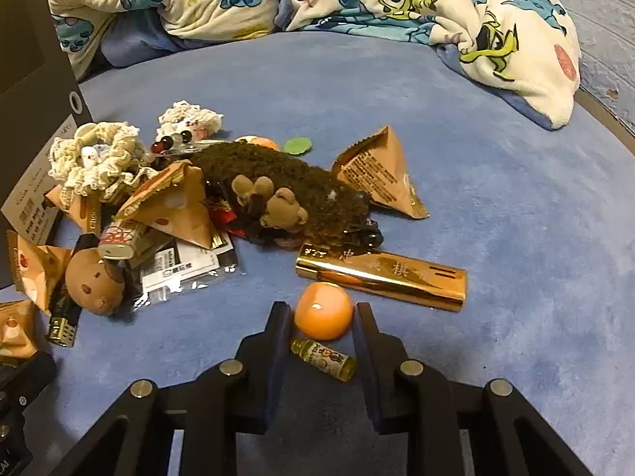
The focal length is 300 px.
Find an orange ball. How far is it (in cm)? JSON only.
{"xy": [324, 310], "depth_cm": 11.4}
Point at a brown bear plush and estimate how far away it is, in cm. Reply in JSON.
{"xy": [277, 197], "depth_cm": 12.4}
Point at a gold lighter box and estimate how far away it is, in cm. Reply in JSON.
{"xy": [382, 277], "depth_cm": 12.8}
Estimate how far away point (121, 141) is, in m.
0.154
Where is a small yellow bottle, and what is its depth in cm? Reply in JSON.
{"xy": [324, 357], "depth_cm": 10.9}
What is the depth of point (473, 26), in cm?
31.0
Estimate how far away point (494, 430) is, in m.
0.050
